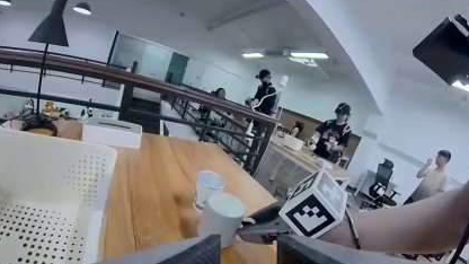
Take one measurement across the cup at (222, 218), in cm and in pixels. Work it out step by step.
True span: about 7.3 cm
Opposite edges: (203, 211), (239, 226)
Apparent span = sqrt((239 - 203)^2 + (226 - 211)^2) = 39 px
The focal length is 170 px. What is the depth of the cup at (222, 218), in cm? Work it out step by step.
Distance from the camera = focal length * true span / apparent span = 170 * 7.3 / 39 = 31.8 cm
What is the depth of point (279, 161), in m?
2.824
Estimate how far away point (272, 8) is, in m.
3.077
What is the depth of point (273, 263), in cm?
33.3
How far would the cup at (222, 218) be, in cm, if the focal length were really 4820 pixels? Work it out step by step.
Distance from the camera = focal length * true span / apparent span = 4820 * 7.3 / 39 = 902.2 cm
